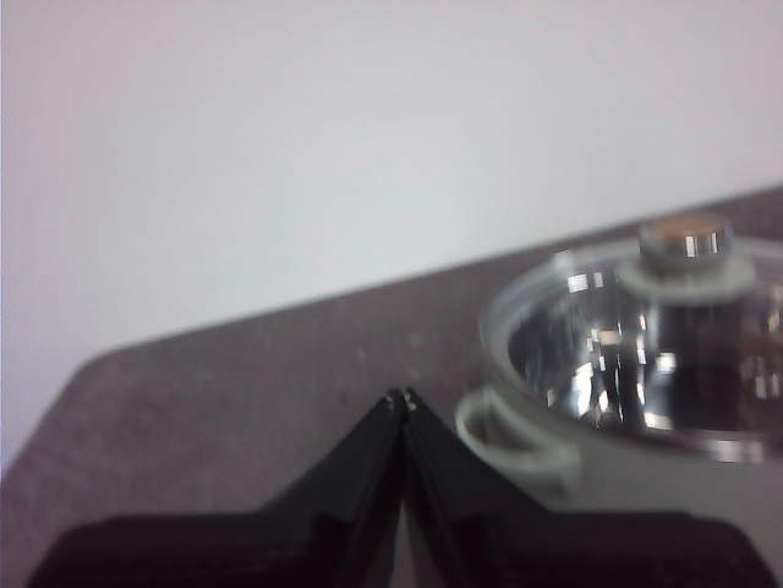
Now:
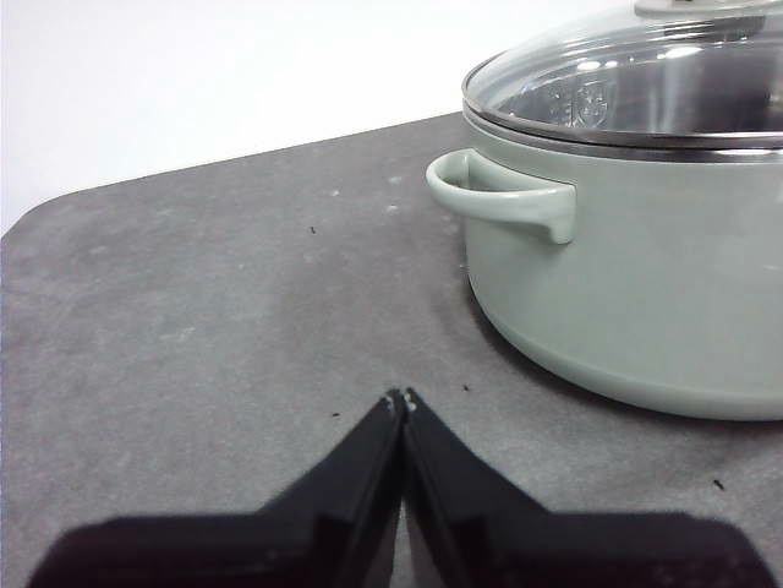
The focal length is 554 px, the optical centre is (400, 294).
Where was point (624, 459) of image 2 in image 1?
out of view
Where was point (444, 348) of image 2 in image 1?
hidden
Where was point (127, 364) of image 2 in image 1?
hidden
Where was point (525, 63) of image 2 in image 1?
[528, 286]
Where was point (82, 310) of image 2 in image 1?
[140, 490]
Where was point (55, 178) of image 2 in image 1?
[104, 337]
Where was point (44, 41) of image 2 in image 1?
[102, 223]
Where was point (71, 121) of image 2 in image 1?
[122, 289]
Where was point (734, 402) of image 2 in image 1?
out of view
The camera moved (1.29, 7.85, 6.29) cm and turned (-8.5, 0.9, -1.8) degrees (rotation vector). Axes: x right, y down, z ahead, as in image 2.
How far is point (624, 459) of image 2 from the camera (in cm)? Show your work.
In image 1: out of view, so can't triangulate
Depth by eye ≈ 25.4 cm
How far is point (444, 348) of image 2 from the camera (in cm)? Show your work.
In image 1: hidden, so can't triangulate
Depth by eye ≈ 34.0 cm
